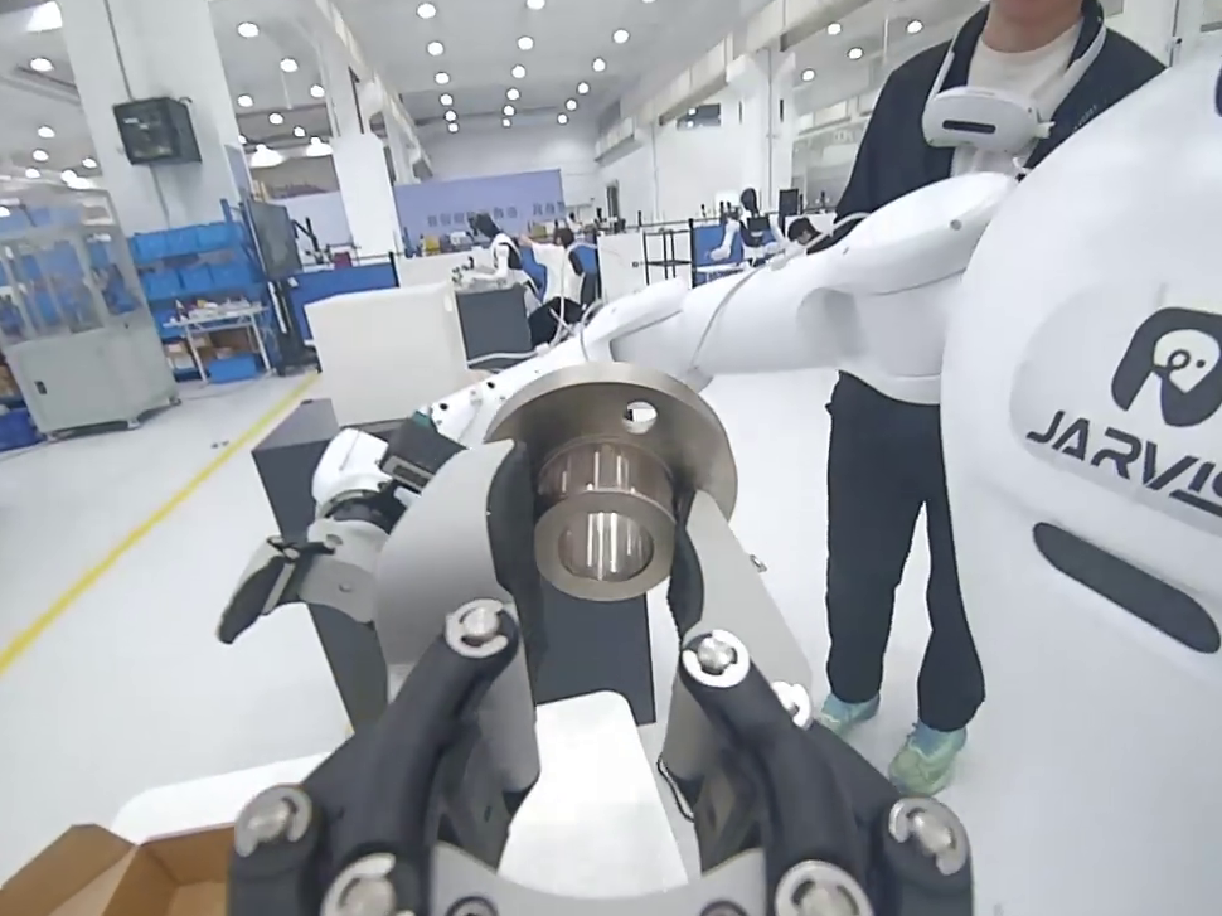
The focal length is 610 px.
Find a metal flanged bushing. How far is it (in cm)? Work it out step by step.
Location: (614, 437)
Edge pixels: (538, 505), (726, 433)
Size in pixels = sqrt((726 - 538)^2 + (505 - 433)^2) = 201 px
Physical size: about 4.0 cm
Distance from the camera = focal length * physical size / size in pixels = 610 * 4.0 / 201 = 12.1 cm
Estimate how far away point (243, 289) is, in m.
5.924
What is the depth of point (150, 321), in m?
5.635
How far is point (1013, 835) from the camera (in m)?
0.295
